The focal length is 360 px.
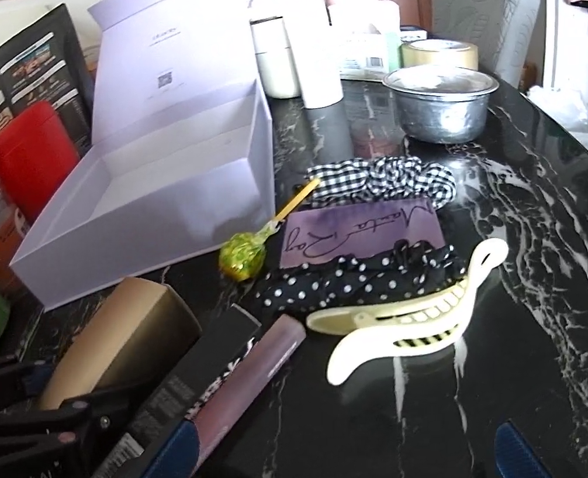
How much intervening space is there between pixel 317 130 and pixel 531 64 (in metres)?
2.028

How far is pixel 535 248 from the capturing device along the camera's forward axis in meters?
0.177

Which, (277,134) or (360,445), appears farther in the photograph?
(277,134)

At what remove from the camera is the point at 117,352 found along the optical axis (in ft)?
0.476

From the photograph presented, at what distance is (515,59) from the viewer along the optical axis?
0.460 m

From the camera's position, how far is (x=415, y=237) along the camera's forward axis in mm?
183

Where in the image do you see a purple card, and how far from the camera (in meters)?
(361,233), 0.197 meters

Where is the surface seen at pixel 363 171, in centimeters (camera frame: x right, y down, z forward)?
(4.1, -4.2, 21.4)

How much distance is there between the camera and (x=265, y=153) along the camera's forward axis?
0.286 m

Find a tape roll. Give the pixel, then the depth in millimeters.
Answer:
(440,55), 386 millimeters

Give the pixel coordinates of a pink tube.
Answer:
[250,377]

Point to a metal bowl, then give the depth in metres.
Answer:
[440, 102], 0.247 metres

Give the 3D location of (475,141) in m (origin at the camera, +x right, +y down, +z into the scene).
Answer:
(0.155, -0.094, 0.284)

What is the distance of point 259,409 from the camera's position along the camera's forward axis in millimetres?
150

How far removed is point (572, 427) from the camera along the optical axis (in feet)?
0.326

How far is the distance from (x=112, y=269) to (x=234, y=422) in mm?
167

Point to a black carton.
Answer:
(203, 377)

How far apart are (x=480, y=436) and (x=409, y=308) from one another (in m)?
0.063

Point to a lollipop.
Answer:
[244,257]

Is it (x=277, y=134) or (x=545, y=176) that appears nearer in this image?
(x=545, y=176)

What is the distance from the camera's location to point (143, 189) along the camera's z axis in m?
0.365

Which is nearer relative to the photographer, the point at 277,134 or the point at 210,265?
the point at 210,265

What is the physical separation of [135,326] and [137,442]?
0.176 feet
